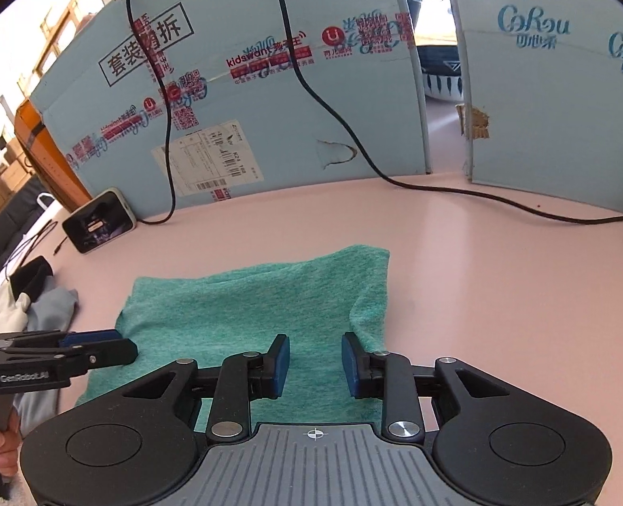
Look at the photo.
Operator: What's nearer the camera in this picture, the spot at pixel x=114, y=209 or the spot at pixel x=311, y=93?
1) the spot at pixel x=311, y=93
2) the spot at pixel x=114, y=209
Robot: 1) the spot at pixel x=311, y=93
Operator: What's nearer the camera in this picture, the spot at pixel x=470, y=90 or the spot at pixel x=132, y=202?
1) the spot at pixel x=132, y=202
2) the spot at pixel x=470, y=90
Robot: 2) the spot at pixel x=470, y=90
Operator: What's nearer the camera in this picture, the spot at pixel x=308, y=151 or the spot at pixel x=371, y=418?
1) the spot at pixel x=308, y=151
2) the spot at pixel x=371, y=418
Robot: 2) the spot at pixel x=371, y=418
Operator: What's the depth to the spot at pixel x=376, y=102?
1) 4.8 inches
2) 8.9 inches
Robot: 2) 8.9 inches
Operator: Distance, the spot at pixel x=132, y=202 to the spot at pixel x=311, y=93?
1) 12.1 inches
2) 5.9 inches
Robot: 1) 12.1 inches
